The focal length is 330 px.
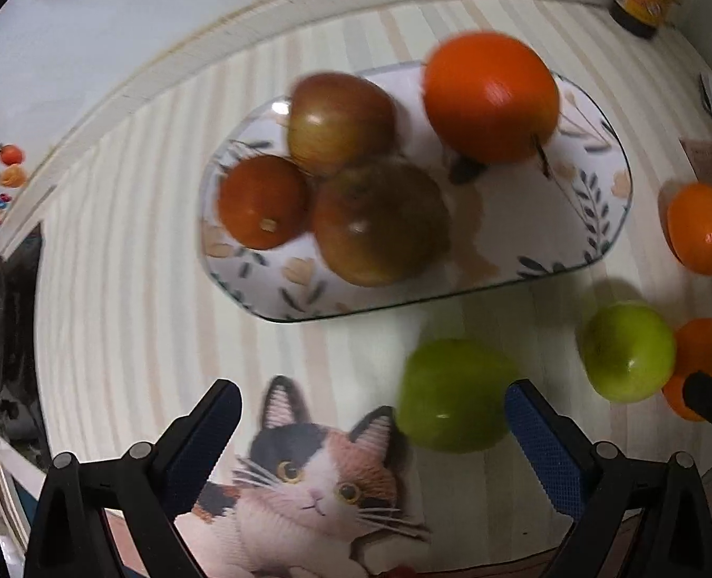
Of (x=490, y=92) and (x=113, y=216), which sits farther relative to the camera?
(x=113, y=216)

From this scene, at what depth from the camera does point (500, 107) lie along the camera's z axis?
116 millimetres

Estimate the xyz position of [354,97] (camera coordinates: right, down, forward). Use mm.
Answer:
(-2, -95, 140)

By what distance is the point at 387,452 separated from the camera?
167 mm

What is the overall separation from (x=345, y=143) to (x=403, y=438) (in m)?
0.16

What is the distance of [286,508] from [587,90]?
1.240 ft

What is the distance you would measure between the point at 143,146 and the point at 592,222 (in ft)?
1.31

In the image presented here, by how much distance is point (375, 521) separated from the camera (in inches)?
6.30

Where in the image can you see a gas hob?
(0, 325)

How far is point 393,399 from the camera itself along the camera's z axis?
6.75 inches

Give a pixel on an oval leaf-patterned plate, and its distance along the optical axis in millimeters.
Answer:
[595,224], 141 millimeters

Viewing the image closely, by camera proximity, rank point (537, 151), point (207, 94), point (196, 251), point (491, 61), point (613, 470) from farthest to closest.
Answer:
point (207, 94) > point (196, 251) > point (537, 151) > point (491, 61) > point (613, 470)

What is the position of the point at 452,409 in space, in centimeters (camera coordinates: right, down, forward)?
(3.9, 4.9, 12.0)

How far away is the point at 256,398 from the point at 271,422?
0.060 feet

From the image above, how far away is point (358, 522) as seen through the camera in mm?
162

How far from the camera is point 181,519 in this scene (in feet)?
0.62

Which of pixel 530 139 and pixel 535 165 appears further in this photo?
pixel 535 165

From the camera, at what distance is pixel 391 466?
16.5 cm

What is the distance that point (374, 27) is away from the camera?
0.22 metres
